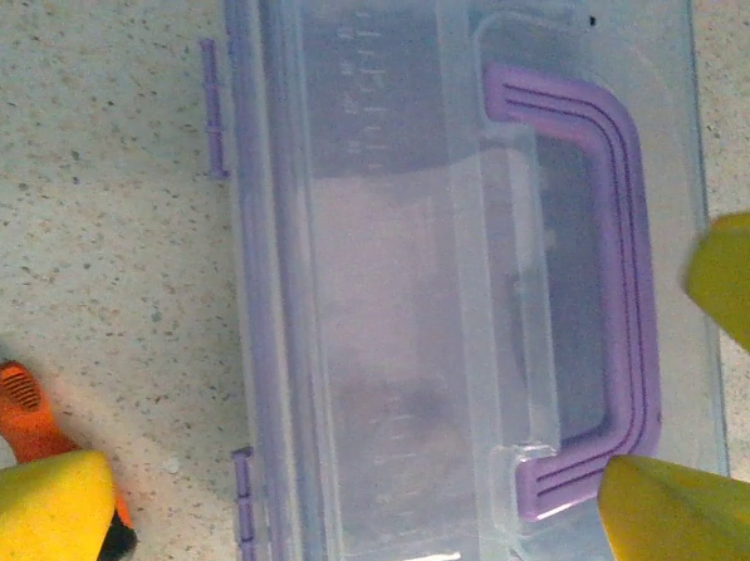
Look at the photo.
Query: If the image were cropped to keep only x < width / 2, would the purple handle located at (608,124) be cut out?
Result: Yes
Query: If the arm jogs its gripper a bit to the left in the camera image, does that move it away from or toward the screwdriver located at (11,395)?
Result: Toward
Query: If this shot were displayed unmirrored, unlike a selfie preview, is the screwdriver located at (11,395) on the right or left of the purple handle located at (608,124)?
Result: Left
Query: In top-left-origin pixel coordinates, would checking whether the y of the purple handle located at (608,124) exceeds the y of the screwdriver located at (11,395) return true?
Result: No
